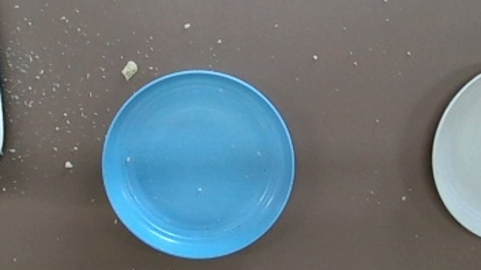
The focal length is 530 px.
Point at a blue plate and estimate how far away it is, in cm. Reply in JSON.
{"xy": [196, 153], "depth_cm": 55.9}
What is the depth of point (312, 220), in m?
0.573
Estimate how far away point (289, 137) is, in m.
0.538
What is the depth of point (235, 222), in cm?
56.4
